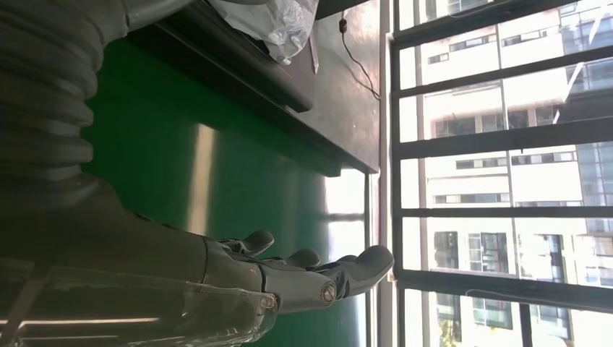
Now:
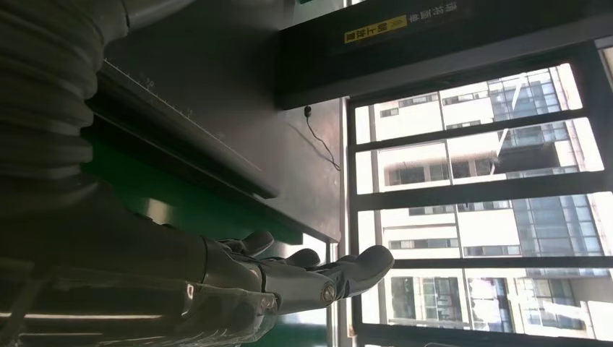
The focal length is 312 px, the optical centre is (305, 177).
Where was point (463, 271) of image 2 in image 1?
[513, 227]
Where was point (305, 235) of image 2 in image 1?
[343, 164]
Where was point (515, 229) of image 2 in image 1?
[578, 183]
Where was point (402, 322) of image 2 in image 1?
[444, 270]
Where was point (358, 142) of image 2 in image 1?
[403, 87]
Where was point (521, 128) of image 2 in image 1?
[599, 63]
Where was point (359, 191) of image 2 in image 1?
[402, 140]
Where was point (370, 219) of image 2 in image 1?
[414, 169]
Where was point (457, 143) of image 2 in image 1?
[516, 87]
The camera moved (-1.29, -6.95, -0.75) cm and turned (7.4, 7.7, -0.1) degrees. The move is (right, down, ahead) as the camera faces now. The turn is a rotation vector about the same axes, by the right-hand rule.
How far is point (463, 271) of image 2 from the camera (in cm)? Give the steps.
In image 1: (513, 227)
Lens distortion: small
Without the rotation = (513, 227) rotated by (-7.4, -7.7, 0.1) degrees = (462, 264)
Parallax in y = 264 − 271 = -7 px, too small to triangulate
Estimated depth ≈ 264.3 cm
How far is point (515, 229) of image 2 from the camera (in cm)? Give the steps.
In image 1: (578, 183)
Lens distortion: small
Without the rotation = (578, 183) rotated by (-7.4, -7.7, 0.1) degrees = (514, 221)
Parallax in y = 221 − 229 = -8 px, too small to triangulate
Estimated depth ≈ 257.3 cm
